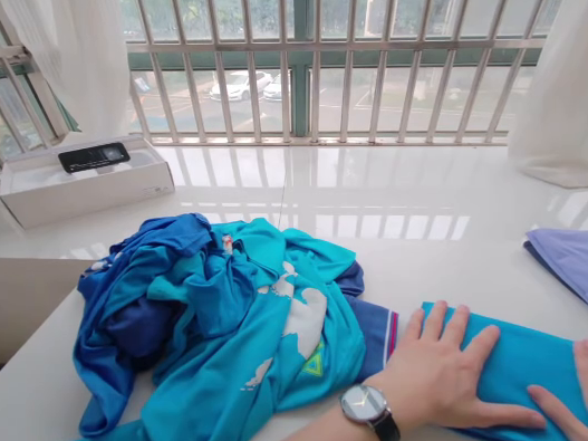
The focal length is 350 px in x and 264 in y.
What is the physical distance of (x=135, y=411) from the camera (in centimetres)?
40.1

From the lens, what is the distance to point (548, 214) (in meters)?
1.262

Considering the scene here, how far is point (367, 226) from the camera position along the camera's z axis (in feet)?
5.086

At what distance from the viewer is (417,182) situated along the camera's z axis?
1.332m

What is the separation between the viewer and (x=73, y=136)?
1156 millimetres

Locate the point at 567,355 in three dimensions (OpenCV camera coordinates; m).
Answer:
(0.302, 0.191, 0.422)

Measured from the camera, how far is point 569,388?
1.297 feet

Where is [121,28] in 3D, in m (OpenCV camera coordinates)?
(-0.477, -0.695, 0.842)

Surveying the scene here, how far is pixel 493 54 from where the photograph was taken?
92.5 centimetres

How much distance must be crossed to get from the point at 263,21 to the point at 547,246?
3.429 ft

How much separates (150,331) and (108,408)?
87 millimetres

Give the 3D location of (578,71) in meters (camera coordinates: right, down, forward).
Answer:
(0.726, -0.497, 0.805)

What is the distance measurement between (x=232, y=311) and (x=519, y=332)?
1.128ft

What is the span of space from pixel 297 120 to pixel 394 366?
1012 millimetres

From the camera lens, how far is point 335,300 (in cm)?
48.2

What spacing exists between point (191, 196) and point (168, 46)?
804mm

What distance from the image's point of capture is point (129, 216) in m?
0.919

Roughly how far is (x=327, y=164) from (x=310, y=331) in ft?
3.118
